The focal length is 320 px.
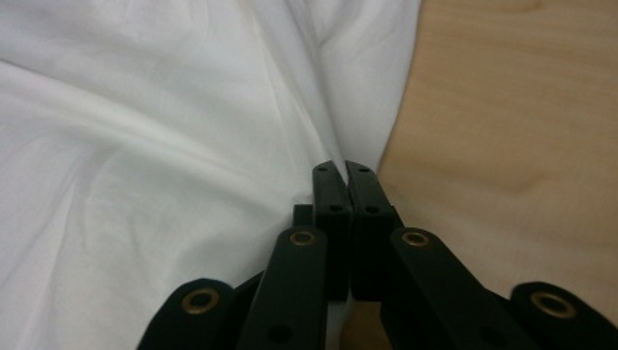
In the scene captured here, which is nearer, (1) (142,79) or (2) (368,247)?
(2) (368,247)

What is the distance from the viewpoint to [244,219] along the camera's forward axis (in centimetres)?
12.7

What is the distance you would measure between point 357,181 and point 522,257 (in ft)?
0.265

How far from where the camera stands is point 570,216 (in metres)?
0.124

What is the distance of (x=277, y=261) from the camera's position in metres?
0.064

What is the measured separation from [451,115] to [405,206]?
0.185 ft

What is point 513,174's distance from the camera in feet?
0.442

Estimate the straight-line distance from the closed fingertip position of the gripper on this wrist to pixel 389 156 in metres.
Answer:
0.043

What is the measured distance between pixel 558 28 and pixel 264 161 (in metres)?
0.154

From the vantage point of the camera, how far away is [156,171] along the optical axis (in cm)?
14.7

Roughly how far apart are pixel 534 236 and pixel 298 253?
108 millimetres

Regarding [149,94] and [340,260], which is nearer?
[340,260]

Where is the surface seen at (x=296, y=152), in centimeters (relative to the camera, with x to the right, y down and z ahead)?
(-0.5, -1.0, 13.6)

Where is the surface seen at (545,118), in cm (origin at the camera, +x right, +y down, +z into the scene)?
(10.8, -2.5, 14.3)

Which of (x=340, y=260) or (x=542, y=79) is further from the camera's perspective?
(x=542, y=79)

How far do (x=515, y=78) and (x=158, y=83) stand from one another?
181 mm

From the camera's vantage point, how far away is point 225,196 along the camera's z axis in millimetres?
134

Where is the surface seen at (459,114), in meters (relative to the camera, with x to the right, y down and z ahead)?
(0.072, -0.029, 0.151)

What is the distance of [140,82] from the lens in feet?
0.562

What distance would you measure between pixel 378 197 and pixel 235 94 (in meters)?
0.107

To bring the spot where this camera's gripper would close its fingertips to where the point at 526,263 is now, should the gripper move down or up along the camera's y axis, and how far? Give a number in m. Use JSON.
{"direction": "down", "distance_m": 0.027}

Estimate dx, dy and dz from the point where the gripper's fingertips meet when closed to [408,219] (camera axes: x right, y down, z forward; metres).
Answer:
(0.030, 0.011, 0.010)

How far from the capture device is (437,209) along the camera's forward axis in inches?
4.85

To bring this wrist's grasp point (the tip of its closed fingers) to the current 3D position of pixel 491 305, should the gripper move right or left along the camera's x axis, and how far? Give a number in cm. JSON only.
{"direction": "right", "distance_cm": 2.2}

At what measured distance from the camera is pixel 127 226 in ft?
0.434
